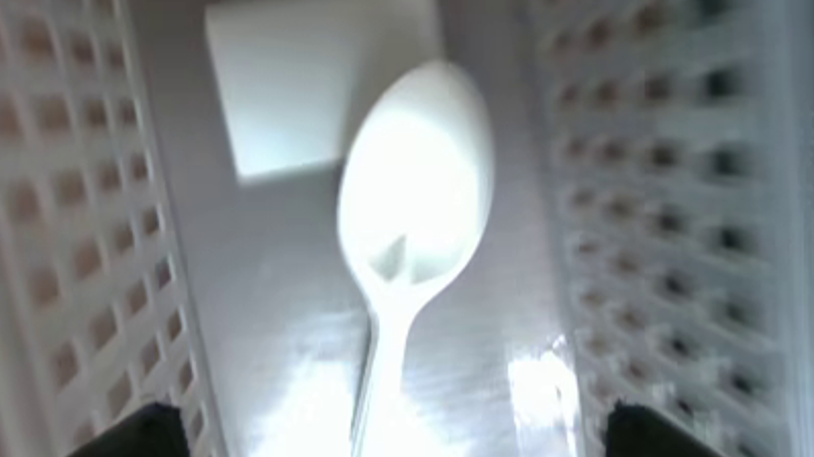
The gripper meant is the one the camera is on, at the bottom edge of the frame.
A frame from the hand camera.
Tool frame: the white plastic utensil's up/down offset from the tool axis? Measure in centimetres. Leave out the unit. Count up as positive.
Answer:
0.2
If the end effector travels 16 centimetres straight along where it's pointed, does it stop short of the white plastic utensil? Return a boolean.
Answer:
False
how far left-right is the white plastic utensil relative to the hand
Measure in centimetres. Leave out the unit. Count right as positive.
Answer:
0.9
